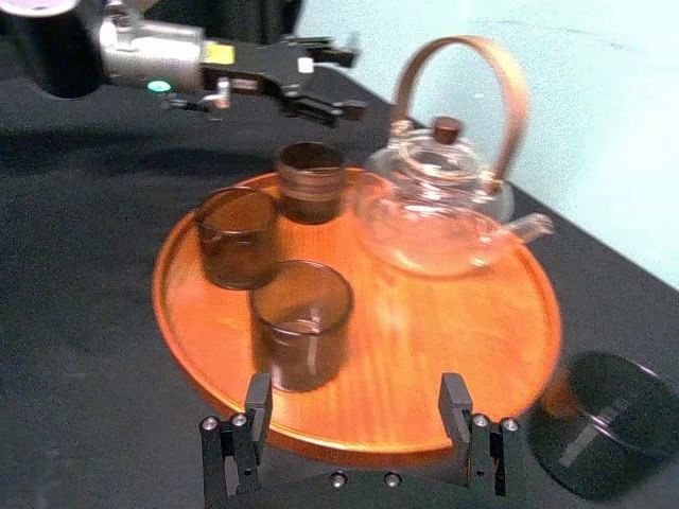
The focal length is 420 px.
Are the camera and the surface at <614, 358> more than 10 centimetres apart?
Yes.
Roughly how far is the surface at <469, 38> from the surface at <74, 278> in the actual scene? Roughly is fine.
36 centimetres.
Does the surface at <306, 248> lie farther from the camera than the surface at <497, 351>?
Yes.
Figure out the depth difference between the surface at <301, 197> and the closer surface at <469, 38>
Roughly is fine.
10 centimetres.
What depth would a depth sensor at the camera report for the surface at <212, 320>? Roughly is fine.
31 centimetres.
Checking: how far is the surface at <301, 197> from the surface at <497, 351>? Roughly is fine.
22 centimetres.
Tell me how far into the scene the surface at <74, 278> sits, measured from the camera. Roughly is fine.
34 centimetres.
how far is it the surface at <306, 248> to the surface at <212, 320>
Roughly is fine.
12 centimetres.
